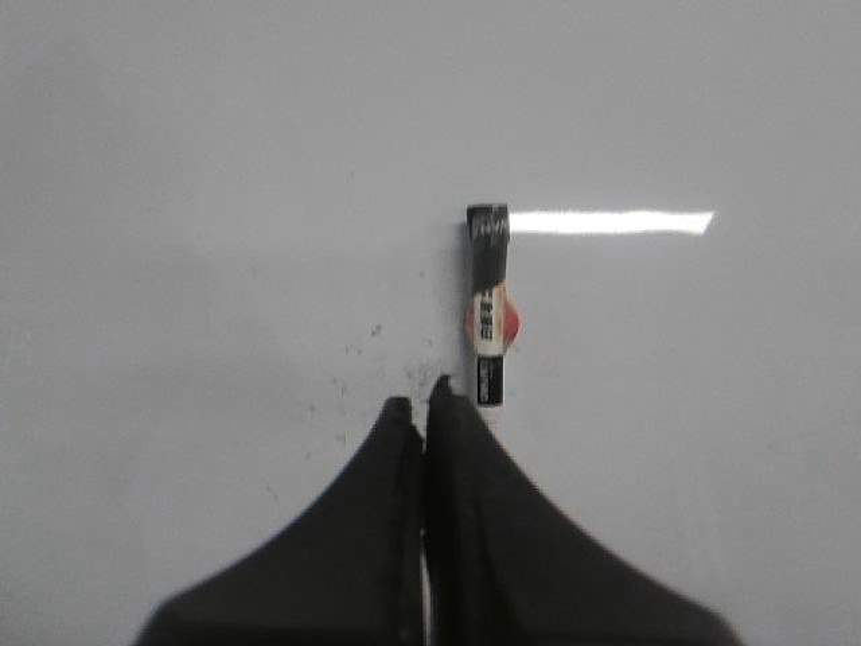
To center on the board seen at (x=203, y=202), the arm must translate left.
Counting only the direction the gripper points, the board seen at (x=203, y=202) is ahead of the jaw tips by 0.263 metres.
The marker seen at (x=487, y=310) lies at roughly 0.342 metres from the camera.
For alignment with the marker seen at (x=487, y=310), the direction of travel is right.
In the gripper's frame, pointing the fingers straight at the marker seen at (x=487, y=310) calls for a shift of 0.033 metres right and 0.055 metres down.
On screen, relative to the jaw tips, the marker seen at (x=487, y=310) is higher.
